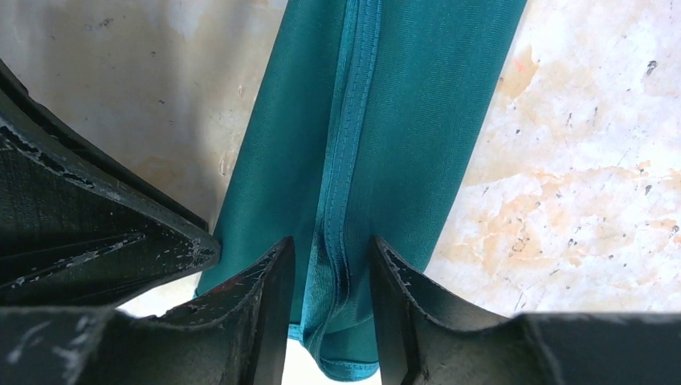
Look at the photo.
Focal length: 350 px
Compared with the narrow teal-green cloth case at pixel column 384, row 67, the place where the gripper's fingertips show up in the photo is lower.
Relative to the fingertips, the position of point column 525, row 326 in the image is lower.
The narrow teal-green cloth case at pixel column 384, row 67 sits 74 mm from the gripper's fingertips.
